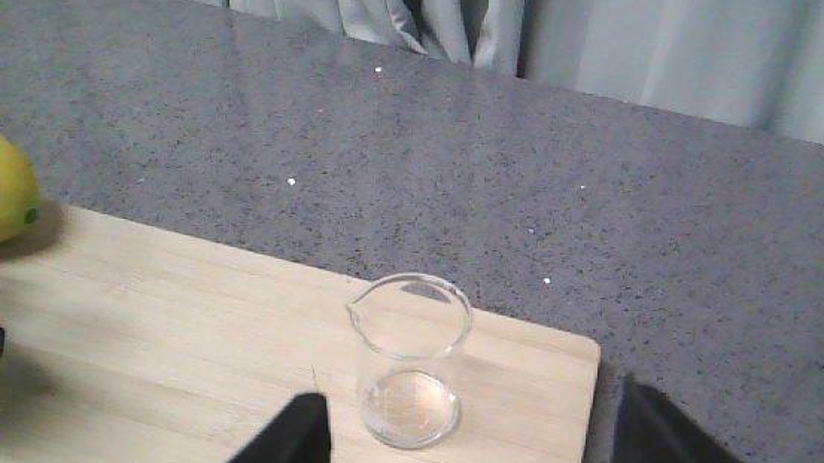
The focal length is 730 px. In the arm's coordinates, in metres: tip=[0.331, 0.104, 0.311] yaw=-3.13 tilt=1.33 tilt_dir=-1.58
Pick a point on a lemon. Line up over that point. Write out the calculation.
Lemon: pixel (18, 179)
Where the gripper would land: below the picture
Gap right in the picture ≈ -0.220 m
Gap up in the picture ≈ 0.244 m
Picture right, in the arm's axes = (cos(yaw), sin(yaw)) = (cos(-3.13), sin(-3.13)) = (-1.000, -0.012)
Picture up, in the arm's axes = (-sin(yaw), cos(yaw)) = (0.012, -1.000)
Move = gap right * picture right + gap up * picture up = -0.220 * (-1.000, -0.012) + 0.244 * (0.012, -1.000) = (0.223, -0.241) m
Target = tip + move = (0.331, 0.104) + (0.223, -0.241) = (0.554, -0.137) m
Distance to move = sqrt(0.223^2 + (-0.241)^2) = 0.328 m
Lined up to begin with (within 0.02 m)? 0.328 >= 0.02, so no
